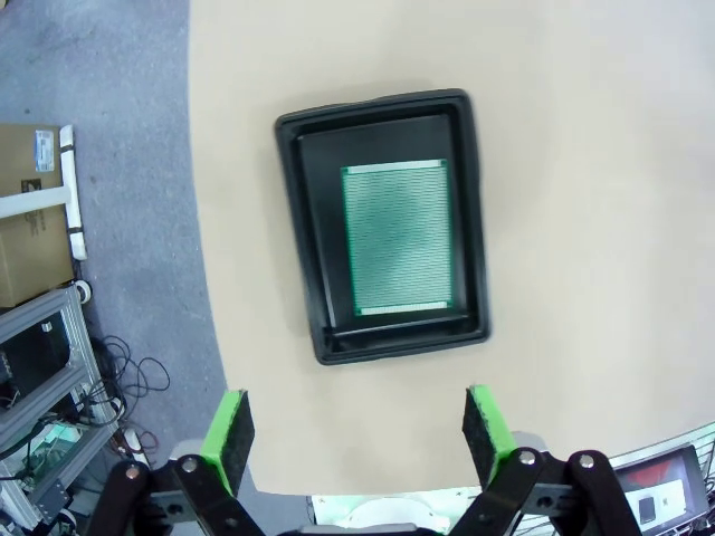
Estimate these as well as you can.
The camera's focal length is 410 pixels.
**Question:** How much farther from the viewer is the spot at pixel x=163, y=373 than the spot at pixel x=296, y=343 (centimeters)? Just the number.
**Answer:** 101.2

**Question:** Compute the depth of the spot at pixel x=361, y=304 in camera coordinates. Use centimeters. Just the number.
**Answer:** 32.4

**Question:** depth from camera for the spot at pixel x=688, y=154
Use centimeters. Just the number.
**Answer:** 27.8

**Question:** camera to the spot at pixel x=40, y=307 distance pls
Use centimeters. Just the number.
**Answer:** 102.1

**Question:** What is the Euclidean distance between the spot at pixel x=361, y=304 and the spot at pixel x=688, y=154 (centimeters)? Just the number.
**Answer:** 34.6

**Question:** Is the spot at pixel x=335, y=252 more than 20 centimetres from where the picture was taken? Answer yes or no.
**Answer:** yes

